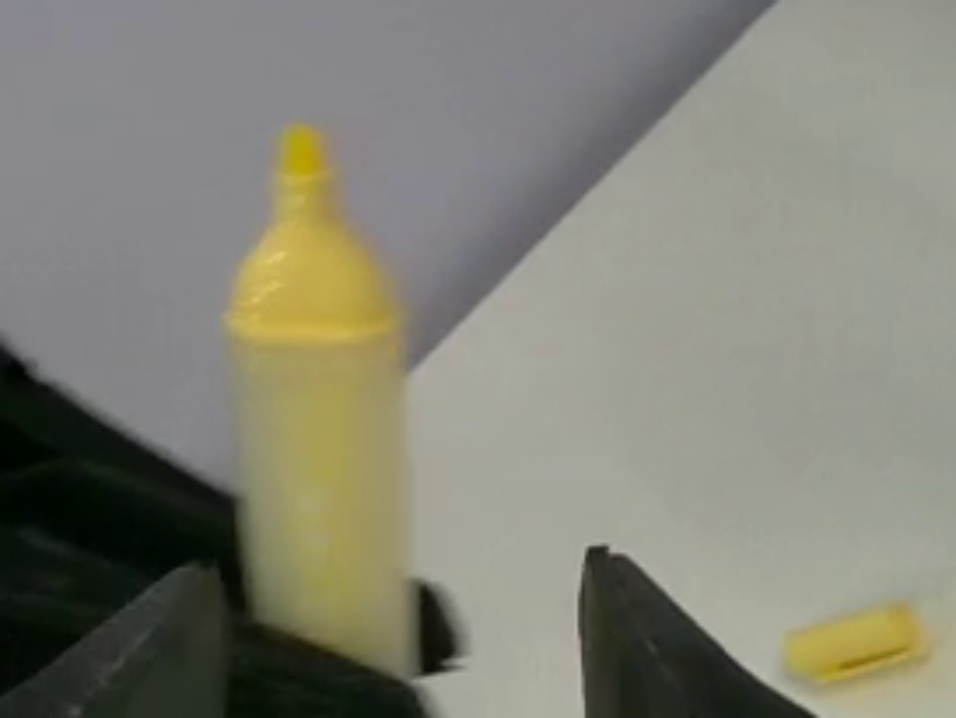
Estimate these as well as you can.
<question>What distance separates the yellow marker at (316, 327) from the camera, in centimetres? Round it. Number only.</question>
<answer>17</answer>
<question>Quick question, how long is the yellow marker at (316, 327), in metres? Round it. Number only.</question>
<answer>0.07</answer>
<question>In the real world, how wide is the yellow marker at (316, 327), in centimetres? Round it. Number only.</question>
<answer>2</answer>
